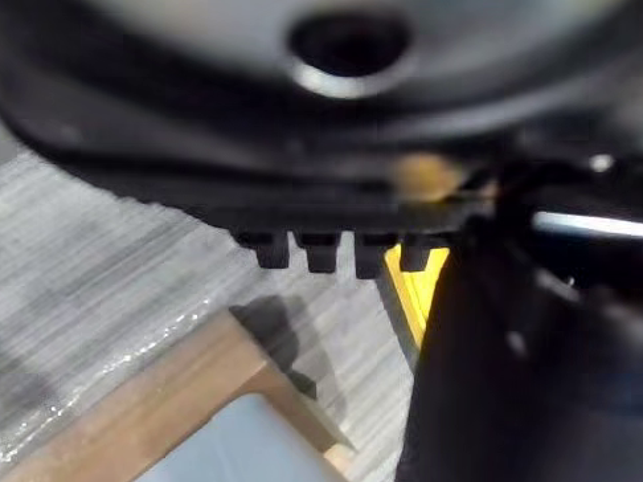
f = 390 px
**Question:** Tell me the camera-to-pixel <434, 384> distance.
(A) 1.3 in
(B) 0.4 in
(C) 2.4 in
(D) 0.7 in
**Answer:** C

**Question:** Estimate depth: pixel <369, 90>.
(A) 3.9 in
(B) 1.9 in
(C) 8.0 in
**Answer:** B

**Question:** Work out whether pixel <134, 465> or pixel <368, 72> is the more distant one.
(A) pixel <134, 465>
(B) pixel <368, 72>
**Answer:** A

